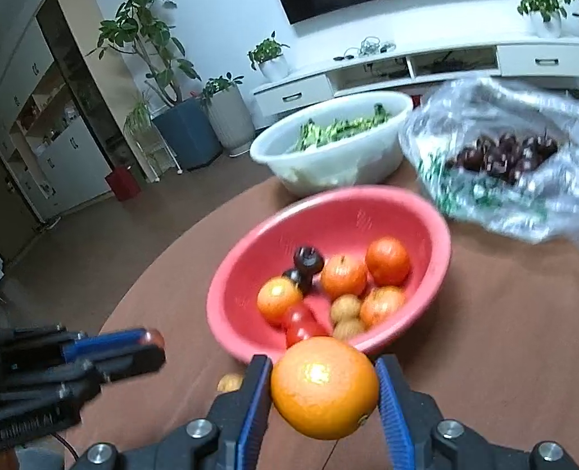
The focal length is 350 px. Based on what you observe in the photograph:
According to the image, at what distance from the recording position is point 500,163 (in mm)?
300

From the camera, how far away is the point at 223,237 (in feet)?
1.57

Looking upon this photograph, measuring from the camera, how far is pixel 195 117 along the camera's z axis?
2.36 meters

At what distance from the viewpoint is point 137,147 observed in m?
2.80

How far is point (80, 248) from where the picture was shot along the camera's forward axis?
2558mm

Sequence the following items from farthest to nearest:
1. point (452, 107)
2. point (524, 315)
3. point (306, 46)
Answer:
point (306, 46) → point (452, 107) → point (524, 315)

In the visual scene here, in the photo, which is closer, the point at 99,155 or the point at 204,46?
the point at 204,46

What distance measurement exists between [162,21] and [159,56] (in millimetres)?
295

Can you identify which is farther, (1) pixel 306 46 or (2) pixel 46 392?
(1) pixel 306 46

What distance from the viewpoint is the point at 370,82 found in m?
1.94

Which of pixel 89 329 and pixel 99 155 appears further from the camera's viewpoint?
pixel 99 155

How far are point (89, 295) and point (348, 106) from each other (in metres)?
1.86

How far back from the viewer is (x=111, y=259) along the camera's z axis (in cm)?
201.5

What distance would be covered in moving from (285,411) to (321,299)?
0.657 feet

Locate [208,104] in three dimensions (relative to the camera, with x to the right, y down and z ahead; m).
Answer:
(-0.567, -0.907, 2.214)

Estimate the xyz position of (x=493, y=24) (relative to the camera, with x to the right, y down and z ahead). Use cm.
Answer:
(112.7, -128.6, 147.3)

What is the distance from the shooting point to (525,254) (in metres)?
0.24

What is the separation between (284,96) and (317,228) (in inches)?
75.75

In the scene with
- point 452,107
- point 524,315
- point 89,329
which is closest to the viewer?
point 524,315

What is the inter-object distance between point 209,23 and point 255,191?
2.21m

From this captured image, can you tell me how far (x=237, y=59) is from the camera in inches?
87.78

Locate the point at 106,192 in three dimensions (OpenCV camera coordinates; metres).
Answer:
(-2.028, -0.520, 3.427)

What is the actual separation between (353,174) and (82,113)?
3.41 meters
